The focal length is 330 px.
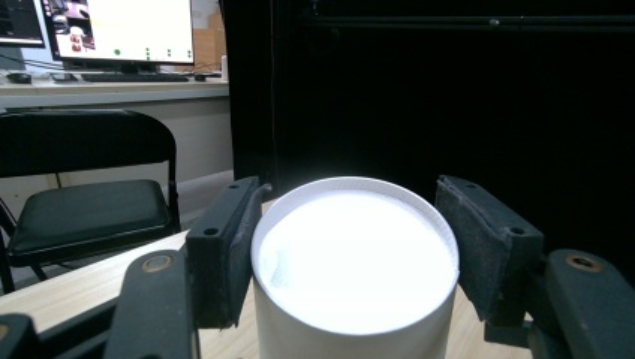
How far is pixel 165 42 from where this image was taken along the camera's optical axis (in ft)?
5.230

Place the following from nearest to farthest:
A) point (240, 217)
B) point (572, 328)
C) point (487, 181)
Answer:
point (572, 328)
point (240, 217)
point (487, 181)

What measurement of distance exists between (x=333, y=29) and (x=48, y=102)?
3.546 ft

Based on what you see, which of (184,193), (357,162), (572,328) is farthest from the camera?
(184,193)

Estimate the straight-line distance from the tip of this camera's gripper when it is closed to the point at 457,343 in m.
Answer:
0.329

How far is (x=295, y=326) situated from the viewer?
70 millimetres

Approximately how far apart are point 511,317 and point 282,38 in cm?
147.0

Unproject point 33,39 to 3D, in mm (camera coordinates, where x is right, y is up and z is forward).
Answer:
(-1164, 575, 1327)

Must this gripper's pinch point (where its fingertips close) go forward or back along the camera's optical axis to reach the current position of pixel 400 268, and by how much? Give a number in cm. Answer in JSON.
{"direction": "back", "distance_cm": 3.2}

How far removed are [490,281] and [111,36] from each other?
1822 millimetres

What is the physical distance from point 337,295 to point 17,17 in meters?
1.817

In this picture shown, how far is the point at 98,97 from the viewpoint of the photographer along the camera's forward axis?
1.248m

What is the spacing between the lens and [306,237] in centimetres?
8.9

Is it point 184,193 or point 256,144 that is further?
point 184,193

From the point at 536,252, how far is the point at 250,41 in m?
1.427

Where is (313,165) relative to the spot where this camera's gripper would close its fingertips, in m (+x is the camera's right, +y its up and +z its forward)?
(-0.022, 0.070, 1.390)

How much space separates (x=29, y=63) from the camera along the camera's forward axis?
4.521 feet

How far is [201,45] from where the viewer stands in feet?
7.006

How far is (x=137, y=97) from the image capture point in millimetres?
1341

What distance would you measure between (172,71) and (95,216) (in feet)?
3.368

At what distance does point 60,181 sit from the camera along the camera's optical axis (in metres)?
1.249

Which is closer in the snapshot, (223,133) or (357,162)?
(357,162)

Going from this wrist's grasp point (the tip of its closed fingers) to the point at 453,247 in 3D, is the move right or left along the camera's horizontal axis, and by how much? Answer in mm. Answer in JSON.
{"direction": "right", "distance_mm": 24}

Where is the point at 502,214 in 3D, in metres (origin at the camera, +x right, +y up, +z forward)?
(0.045, -0.009, 0.078)

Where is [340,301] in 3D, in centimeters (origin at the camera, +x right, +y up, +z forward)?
(0.6, -2.8, 7.4)

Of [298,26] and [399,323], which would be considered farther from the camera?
[298,26]

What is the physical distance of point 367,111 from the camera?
125.3 cm
